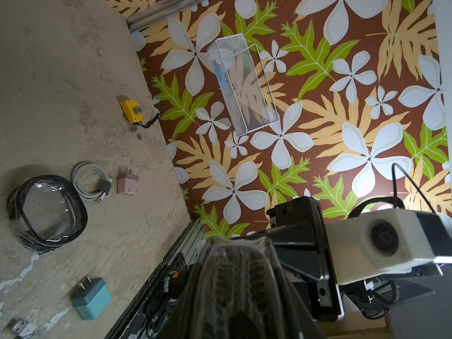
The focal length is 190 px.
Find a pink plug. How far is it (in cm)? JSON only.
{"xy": [127, 180], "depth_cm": 44.5}
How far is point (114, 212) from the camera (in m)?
0.423
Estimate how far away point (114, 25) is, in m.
0.568
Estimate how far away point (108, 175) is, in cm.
43.0
